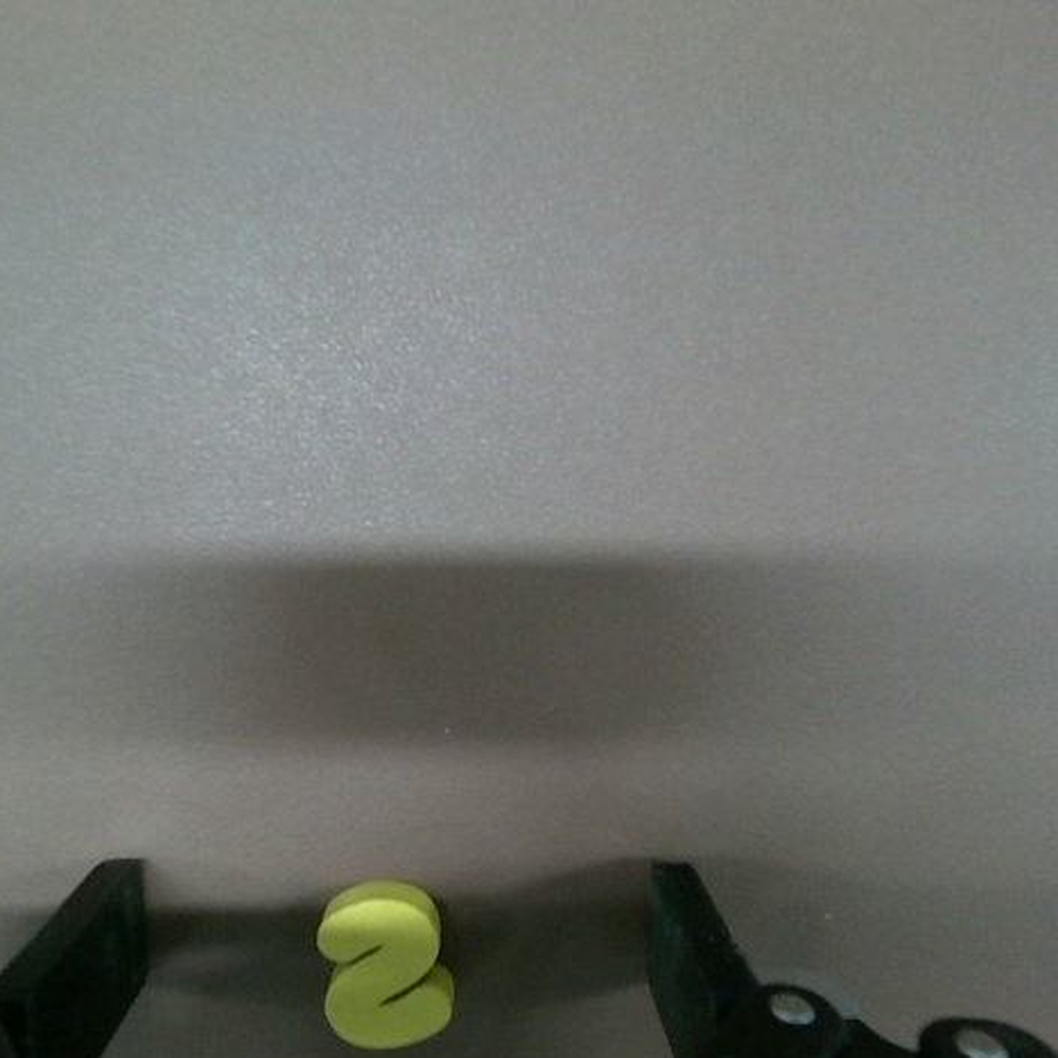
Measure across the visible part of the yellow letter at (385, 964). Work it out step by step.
Physical size: about 1.6 cm
Edge pixels: (334, 971), (435, 958)
Size in the image = sqrt((435 - 334)^2 + (971 - 958)^2) = 102 px
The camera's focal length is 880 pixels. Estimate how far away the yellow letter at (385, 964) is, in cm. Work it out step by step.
Distance = focal length * physical size / size in the image = 880 * 1.6 / 102 = 13.8 cm
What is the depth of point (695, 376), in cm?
14.0
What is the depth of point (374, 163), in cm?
13.7
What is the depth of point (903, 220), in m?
0.140
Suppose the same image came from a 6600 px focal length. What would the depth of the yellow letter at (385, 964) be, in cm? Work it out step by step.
Distance = focal length * physical size / size in the image = 6600 * 1.6 / 102 = 103.5 cm
